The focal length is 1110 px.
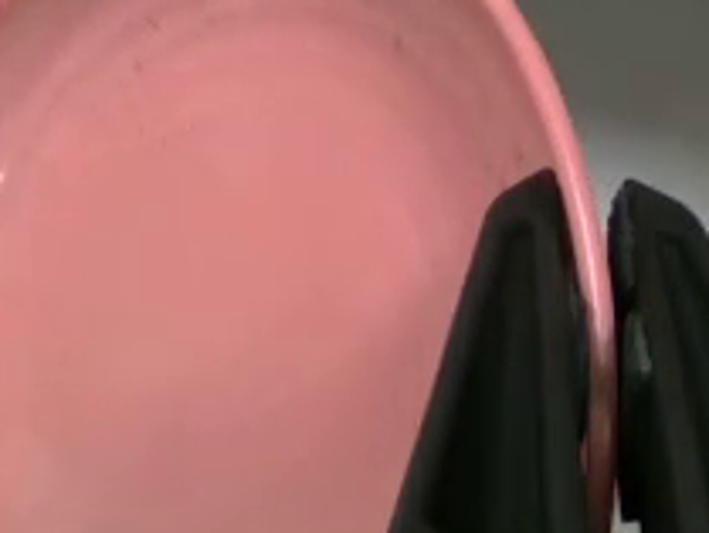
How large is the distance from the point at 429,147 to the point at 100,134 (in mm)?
67

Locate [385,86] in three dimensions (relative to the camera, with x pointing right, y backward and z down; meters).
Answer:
(0.004, -0.154, -0.025)

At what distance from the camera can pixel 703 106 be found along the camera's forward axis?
39.0 cm

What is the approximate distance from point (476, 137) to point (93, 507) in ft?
0.31

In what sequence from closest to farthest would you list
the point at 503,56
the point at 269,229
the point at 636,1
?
the point at 503,56 → the point at 269,229 → the point at 636,1

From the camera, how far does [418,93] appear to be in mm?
150

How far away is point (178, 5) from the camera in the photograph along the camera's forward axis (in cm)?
17.7

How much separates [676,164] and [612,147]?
24 millimetres

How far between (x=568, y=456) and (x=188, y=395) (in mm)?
101

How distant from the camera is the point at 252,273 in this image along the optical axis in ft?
0.56

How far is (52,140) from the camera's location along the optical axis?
0.644ft

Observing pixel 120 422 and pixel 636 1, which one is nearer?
pixel 120 422

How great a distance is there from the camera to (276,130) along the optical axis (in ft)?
0.55

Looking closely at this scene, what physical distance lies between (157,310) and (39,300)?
27 millimetres

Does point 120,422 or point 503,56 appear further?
point 120,422

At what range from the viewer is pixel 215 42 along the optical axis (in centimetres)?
17.5

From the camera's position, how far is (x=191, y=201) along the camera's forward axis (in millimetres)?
180

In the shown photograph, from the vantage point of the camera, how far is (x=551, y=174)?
0.12 m

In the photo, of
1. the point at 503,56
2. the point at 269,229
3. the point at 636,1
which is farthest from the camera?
the point at 636,1

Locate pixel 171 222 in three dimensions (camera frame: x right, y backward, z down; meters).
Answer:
(-0.029, -0.182, -0.007)

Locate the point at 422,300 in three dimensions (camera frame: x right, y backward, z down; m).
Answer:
(0.009, -0.149, 0.005)

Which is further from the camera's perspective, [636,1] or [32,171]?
[636,1]

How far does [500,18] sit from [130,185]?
0.08m
